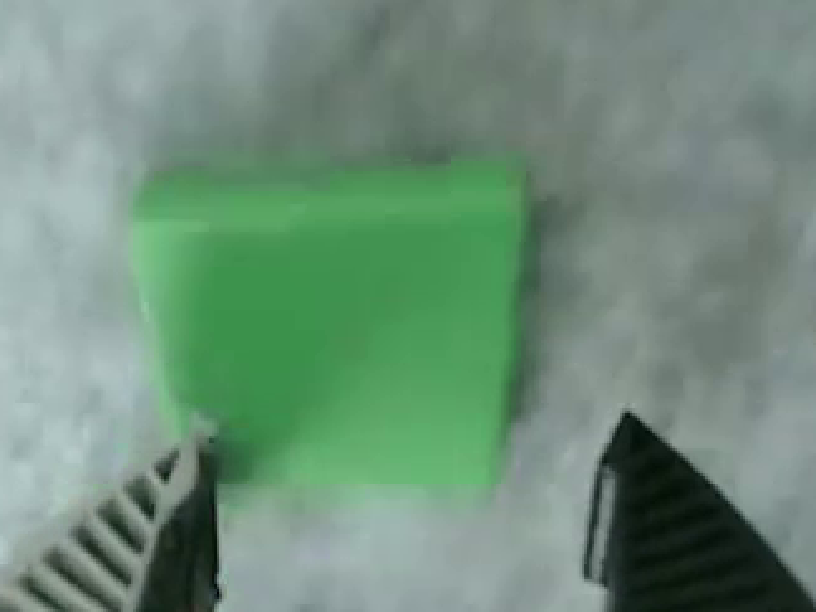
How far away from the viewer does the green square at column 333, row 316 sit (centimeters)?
10.9 cm.
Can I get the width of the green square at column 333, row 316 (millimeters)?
36 mm.
